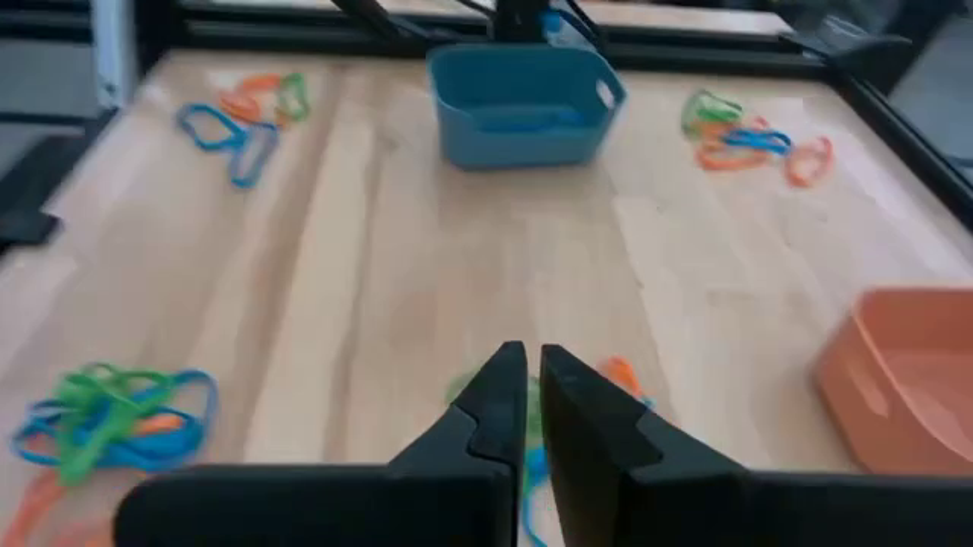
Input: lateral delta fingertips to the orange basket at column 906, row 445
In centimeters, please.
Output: Approximately 19.2 centimeters right.
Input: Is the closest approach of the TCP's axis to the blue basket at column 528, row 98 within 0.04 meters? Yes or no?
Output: no
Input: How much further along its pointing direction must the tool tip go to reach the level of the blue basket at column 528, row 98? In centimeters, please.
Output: About 39.2 centimeters along the axis.
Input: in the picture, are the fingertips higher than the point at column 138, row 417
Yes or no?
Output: Yes.
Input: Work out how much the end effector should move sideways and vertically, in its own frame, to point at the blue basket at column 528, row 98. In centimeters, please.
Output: Move 2.6 centimeters right and 4.9 centimeters up.
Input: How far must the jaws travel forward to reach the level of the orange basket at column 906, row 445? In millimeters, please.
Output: About 97 millimeters.
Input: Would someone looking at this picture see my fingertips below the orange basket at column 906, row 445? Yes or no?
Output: No.
